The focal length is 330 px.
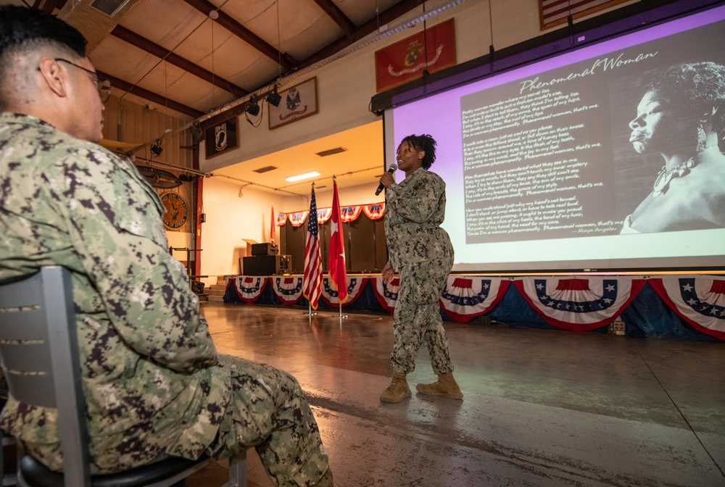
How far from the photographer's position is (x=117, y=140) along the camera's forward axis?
7.50 m

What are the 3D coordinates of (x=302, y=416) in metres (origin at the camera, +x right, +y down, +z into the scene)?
(-0.14, 0.40, 0.77)

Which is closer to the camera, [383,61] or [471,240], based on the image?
[471,240]

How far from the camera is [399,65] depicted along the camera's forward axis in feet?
17.7

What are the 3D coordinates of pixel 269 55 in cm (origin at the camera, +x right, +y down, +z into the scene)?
(-182, -367, 649)

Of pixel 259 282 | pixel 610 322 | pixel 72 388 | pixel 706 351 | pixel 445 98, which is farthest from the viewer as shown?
pixel 259 282

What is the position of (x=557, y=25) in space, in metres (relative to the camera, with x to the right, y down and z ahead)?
(2.43, -2.73, 4.15)

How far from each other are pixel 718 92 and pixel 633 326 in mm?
2187

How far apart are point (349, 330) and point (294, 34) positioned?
5.49 metres

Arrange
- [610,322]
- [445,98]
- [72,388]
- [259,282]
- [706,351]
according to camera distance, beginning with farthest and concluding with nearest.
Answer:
[259,282] > [445,98] > [610,322] > [706,351] > [72,388]

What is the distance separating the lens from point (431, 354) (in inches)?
72.1

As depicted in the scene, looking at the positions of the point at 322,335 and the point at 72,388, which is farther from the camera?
the point at 322,335

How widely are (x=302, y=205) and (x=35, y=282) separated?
10.6 metres

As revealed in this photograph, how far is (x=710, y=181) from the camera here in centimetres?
279

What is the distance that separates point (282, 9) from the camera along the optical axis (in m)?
5.46

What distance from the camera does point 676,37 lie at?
3.01 meters

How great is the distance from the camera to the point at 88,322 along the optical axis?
53 centimetres

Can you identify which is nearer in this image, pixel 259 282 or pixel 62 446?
pixel 62 446

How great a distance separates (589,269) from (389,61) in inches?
171

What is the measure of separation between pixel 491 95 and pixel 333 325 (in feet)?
11.2

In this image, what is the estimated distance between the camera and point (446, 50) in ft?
16.1

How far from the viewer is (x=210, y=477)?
4.00 feet

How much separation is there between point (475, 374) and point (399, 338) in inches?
29.8
